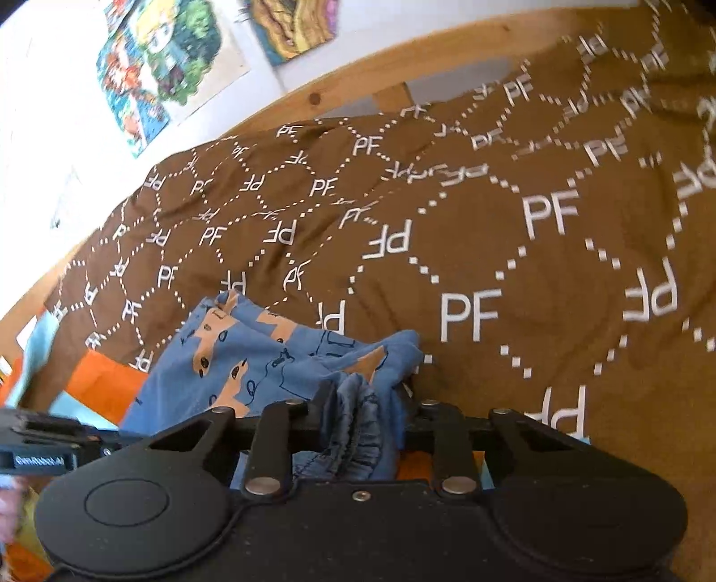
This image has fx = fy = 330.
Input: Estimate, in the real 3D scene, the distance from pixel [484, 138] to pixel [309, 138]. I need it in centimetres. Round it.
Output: Around 24 cm
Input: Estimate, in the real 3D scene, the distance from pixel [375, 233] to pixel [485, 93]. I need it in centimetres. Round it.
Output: Around 24 cm
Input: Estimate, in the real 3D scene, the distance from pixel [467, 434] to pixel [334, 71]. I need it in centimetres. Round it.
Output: Around 48 cm
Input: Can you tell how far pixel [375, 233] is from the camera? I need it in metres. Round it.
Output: Around 0.22 m
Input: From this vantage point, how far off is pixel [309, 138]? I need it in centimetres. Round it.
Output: Around 41 cm
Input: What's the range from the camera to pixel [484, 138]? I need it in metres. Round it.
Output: Around 0.28 m
